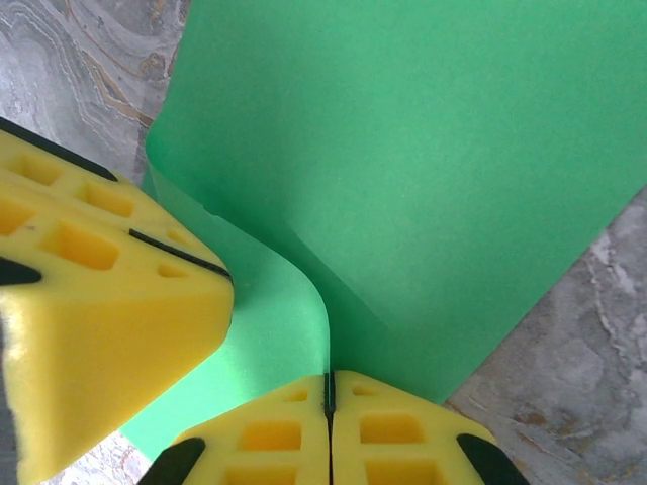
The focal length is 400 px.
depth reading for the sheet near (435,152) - 73 millimeters
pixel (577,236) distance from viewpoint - 66 millimeters
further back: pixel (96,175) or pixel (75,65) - pixel (75,65)
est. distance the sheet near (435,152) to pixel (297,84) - 32 millimeters
